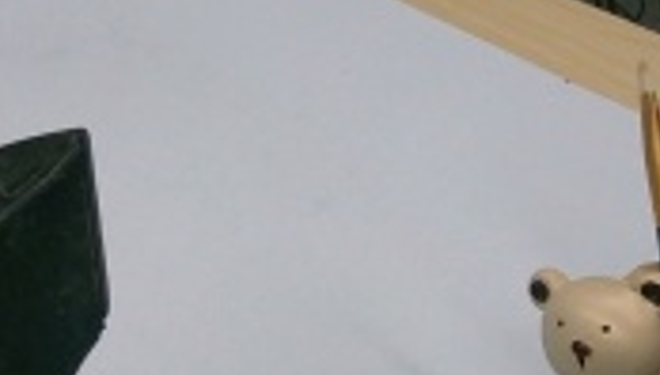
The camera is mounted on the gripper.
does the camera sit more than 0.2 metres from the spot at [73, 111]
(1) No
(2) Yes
2
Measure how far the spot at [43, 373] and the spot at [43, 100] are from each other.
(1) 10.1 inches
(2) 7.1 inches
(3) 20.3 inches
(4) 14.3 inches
4
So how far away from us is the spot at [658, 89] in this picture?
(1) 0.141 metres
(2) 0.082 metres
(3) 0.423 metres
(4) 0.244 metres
3
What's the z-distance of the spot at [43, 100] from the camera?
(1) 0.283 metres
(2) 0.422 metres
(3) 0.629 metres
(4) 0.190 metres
2
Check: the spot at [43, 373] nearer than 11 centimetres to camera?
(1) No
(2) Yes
2
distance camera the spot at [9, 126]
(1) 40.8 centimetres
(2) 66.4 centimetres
1
